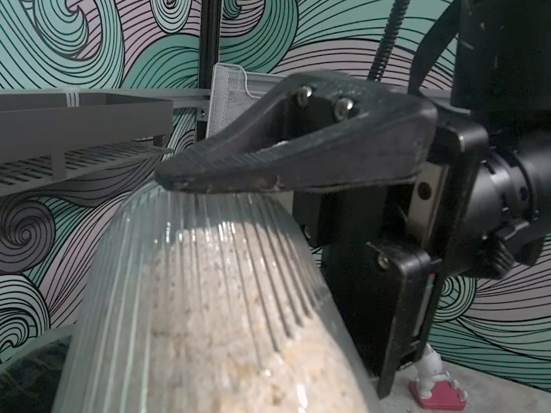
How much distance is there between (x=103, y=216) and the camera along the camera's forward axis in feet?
2.018

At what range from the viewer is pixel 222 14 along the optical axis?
809mm

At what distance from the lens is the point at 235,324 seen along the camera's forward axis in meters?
0.078

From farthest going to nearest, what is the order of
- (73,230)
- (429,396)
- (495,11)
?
(429,396) > (73,230) > (495,11)

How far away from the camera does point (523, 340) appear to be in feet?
2.536

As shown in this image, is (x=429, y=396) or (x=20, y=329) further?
(x=429, y=396)

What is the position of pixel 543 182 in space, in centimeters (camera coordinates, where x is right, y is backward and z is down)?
(10.3, -17.4, -0.7)

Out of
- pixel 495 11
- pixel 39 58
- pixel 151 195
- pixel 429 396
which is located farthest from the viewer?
pixel 429 396

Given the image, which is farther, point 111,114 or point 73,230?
point 73,230

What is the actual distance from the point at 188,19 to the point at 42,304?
0.540 metres

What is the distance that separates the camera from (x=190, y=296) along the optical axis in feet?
0.270

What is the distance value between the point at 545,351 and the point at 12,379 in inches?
33.51

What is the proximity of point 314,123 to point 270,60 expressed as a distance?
27.57 inches

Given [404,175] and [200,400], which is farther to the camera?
[404,175]

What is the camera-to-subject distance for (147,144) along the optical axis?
17.74 inches

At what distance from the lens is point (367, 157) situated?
114 mm

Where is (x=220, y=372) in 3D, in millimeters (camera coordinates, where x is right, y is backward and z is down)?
(-10, -68, 28)

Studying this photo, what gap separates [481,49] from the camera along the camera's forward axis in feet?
0.622

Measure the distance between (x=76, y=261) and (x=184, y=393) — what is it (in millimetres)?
589

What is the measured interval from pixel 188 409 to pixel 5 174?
301mm

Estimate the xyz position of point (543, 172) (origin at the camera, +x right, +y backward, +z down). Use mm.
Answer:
(103, -175, -11)

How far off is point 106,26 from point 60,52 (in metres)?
0.094

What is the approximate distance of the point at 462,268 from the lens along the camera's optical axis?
16.4cm
